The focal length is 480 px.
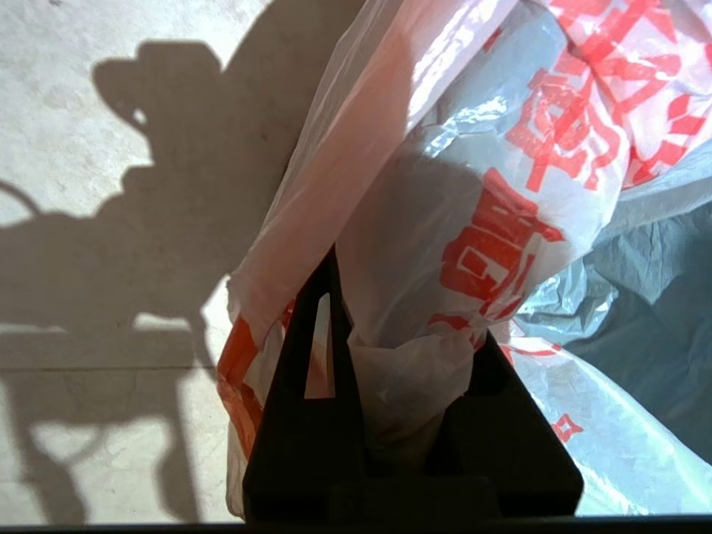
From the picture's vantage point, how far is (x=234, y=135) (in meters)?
0.34

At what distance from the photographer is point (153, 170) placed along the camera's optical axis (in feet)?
1.08

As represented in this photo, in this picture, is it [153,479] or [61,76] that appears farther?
[153,479]

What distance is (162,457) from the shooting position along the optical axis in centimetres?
39.3

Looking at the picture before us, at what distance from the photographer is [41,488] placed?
0.37 meters

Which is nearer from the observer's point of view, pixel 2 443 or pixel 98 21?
pixel 98 21

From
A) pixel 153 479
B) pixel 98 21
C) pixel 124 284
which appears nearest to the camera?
pixel 98 21

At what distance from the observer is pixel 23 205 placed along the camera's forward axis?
0.31 metres

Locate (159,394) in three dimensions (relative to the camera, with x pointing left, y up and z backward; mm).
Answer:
(158, -103, -377)

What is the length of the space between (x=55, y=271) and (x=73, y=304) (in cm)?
2.7

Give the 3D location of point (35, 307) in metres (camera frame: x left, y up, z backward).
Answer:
(0.232, -0.029, -0.334)

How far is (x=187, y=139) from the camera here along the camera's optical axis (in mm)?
329

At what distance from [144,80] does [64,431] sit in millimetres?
275

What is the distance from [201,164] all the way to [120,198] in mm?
61

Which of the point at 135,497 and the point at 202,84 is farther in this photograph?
the point at 135,497

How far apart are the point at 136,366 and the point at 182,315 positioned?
55 mm

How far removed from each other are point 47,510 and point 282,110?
37.7 cm

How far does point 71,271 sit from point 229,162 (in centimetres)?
13.8

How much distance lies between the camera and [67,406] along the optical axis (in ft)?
1.18

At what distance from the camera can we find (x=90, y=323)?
34.7 centimetres

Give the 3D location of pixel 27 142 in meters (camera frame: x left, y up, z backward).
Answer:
(0.217, 0.082, -0.304)

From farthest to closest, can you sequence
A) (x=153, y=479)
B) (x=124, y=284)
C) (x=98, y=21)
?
(x=153, y=479) → (x=124, y=284) → (x=98, y=21)

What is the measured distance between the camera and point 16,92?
0.29 m
